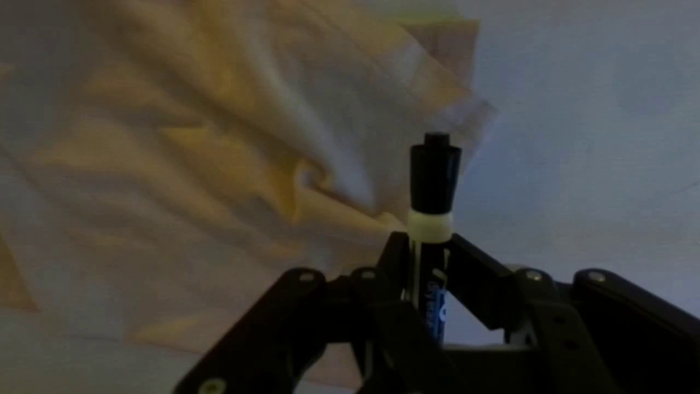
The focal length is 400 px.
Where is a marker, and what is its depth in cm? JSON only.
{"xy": [435, 180], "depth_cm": 14.4}
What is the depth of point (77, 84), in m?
0.218
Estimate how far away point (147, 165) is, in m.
0.234
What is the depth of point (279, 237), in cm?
24.4
